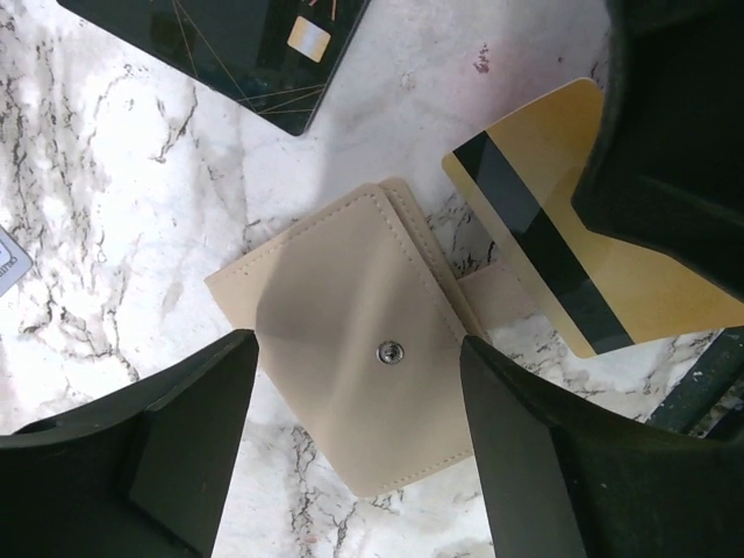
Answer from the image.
If you use the gold VIP card near (610, 293) as a reference, is the card holder near (352, 293) on the left or the right in the photo?
Left
In relation to the black card near (270, 55), is the pale silver card near (14, 260) right or left in the image?
Left
Determine whether the black card near (270, 55) is down or up from the gold VIP card near (610, 293) in the image.
Up
